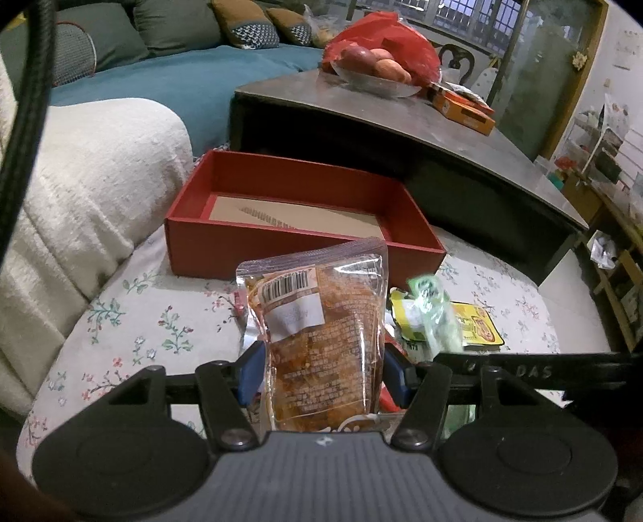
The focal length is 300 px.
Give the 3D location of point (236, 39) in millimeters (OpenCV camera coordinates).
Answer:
(-383, -1053, 960)

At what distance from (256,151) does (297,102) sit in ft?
0.391

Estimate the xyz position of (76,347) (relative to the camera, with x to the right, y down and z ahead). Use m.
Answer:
(-0.226, 0.063, 0.199)

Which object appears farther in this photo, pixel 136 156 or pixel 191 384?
pixel 136 156

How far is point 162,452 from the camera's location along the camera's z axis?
5.0 cm

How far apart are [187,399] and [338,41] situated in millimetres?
1004

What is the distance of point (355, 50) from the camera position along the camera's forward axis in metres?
0.498

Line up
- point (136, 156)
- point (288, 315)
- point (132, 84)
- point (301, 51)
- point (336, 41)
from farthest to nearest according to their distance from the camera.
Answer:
point (301, 51)
point (336, 41)
point (132, 84)
point (136, 156)
point (288, 315)

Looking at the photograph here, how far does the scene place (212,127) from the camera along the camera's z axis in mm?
356

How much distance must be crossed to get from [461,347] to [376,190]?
29.1cm

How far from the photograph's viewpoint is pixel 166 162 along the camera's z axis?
10.82 inches

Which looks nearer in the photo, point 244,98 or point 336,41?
point 244,98

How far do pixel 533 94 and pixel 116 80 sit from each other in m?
3.140

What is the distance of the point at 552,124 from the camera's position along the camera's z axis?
6.511 feet

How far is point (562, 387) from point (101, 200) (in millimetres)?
349

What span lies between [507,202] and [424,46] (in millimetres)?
556

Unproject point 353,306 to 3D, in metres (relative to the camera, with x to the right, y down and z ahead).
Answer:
(0.015, 0.014, 0.145)

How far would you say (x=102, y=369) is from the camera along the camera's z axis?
198mm

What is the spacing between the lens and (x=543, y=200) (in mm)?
367

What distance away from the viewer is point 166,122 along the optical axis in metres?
0.267

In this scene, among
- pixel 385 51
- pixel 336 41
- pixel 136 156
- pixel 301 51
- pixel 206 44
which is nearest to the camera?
pixel 136 156

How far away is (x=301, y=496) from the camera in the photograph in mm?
43
